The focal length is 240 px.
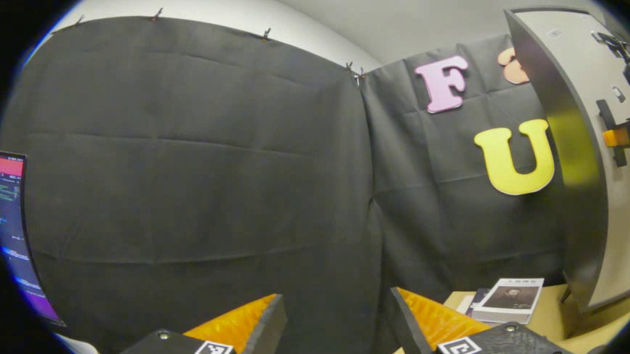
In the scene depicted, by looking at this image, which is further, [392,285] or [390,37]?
[390,37]

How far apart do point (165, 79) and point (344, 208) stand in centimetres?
86.6

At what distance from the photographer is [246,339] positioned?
0.272 ft

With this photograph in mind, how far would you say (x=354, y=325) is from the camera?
79.2 centimetres

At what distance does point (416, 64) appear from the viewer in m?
1.065

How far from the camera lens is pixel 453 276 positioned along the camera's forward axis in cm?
80.8

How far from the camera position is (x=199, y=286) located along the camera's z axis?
0.506 metres

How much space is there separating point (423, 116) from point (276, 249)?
937mm

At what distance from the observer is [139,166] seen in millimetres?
484

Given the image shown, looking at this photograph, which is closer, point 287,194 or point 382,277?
point 287,194

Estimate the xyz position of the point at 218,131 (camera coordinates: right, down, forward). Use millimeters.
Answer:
(-301, -159, 664)

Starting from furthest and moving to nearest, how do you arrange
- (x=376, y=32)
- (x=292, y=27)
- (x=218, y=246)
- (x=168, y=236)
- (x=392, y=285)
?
(x=376, y=32), (x=292, y=27), (x=392, y=285), (x=218, y=246), (x=168, y=236)

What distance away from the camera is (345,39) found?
6.803ft

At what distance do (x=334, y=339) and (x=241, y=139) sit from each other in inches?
36.87

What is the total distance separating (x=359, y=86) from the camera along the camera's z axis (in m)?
1.303

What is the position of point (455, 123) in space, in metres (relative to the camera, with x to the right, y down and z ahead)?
(0.636, -0.287, 0.891)

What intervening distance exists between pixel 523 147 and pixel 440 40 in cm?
214.0

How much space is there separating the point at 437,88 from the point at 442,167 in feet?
1.541

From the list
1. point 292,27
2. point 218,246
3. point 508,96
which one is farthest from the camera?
point 292,27

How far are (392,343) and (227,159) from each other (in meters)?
1.258

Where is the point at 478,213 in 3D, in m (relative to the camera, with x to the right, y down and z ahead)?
(0.670, 0.170, 0.768)

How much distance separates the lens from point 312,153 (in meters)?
0.900

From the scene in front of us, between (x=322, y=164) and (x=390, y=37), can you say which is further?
(x=390, y=37)
